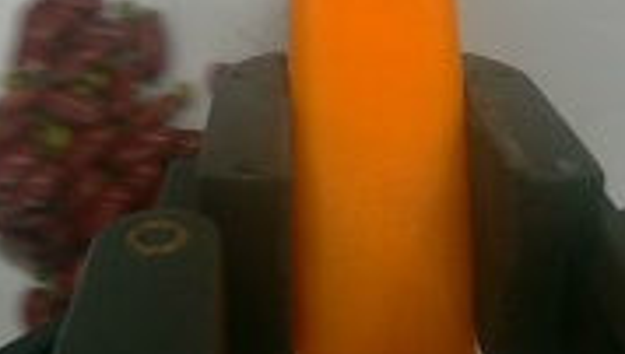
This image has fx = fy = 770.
Q: distance between the hand brush located at (377, 22) and point (577, 103) in centimetres? Leave out the unit.
Answer: 10.0
what depth is point (359, 338) at
Use centimetres. Leave out the unit.
Answer: 8.1
Give the depth of the hand brush located at (377, 22) relative to the camera. Use centimetres. Leave out the unit.
Answer: 8.0
Is point (54, 75) more than 40 centimetres from where the picture was taken? True or false?
Answer: false
am i right that point (268, 12) is further from camera than point (268, 198)
True or false?
Answer: true
7 centimetres — is point (177, 92) closer than that to the camera? True or false?
Answer: false
